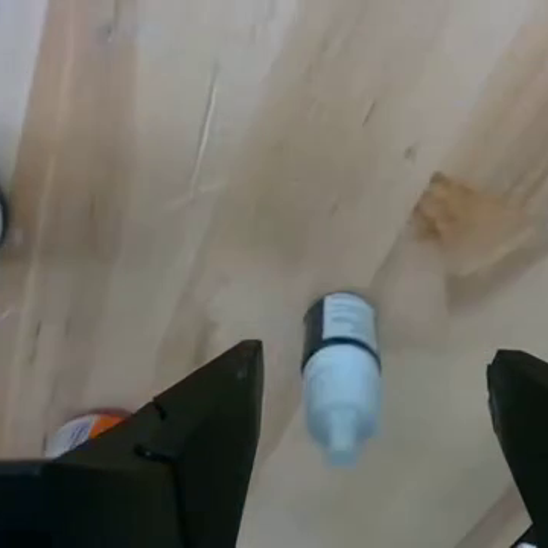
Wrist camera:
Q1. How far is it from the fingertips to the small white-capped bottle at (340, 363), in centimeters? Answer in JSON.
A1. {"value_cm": 1}

